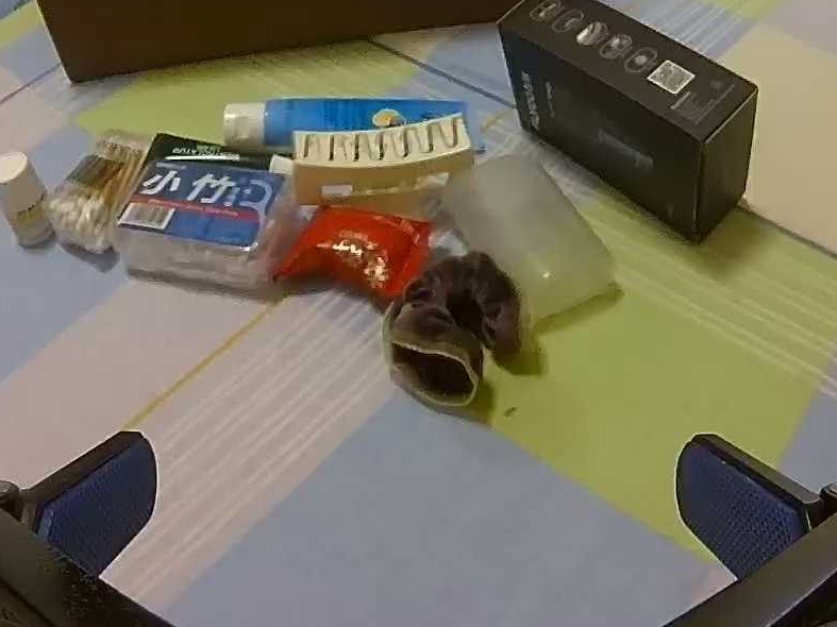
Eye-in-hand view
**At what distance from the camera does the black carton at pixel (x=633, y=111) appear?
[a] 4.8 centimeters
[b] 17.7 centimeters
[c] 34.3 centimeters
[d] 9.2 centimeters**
c

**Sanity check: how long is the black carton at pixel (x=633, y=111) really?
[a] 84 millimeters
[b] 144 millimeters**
b

